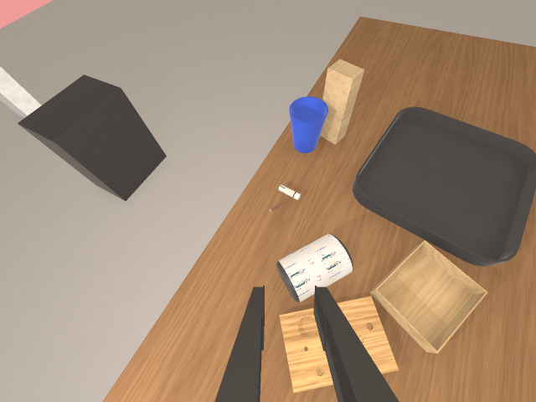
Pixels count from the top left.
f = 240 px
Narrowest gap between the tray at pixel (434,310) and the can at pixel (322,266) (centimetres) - 4.4 centimetres
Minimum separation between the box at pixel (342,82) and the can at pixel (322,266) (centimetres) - 25.1 centimetres
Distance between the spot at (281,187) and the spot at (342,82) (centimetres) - 23.3 centimetres
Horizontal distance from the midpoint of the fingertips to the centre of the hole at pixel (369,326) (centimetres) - 13.1 centimetres
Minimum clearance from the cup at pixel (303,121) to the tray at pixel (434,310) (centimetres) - 29.0 centimetres
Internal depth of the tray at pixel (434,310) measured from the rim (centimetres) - 3.0 centimetres
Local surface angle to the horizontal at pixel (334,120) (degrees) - 90°
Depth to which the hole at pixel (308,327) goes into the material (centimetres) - 0.5 centimetres
